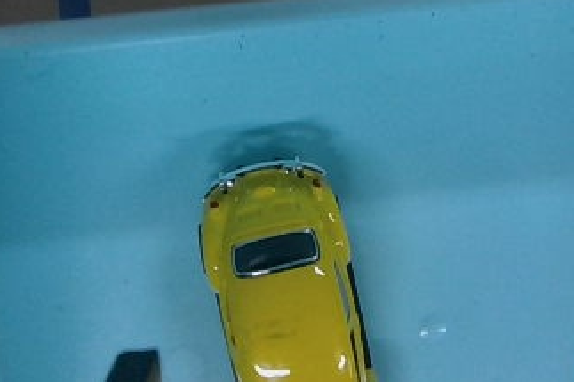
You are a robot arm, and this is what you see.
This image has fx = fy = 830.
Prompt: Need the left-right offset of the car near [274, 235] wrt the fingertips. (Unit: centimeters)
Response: left: 2.2 centimeters

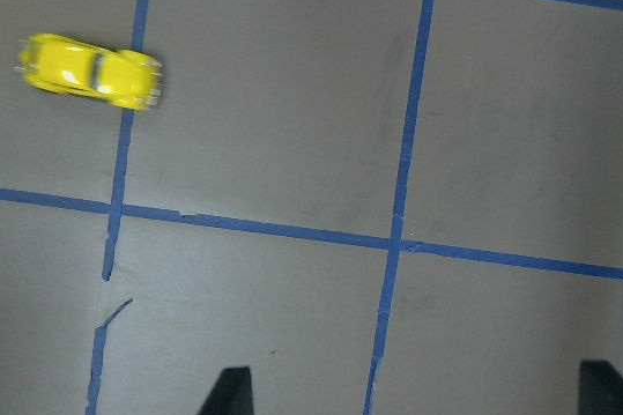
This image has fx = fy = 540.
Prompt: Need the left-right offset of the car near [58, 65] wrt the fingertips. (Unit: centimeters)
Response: left: 27.0 centimeters

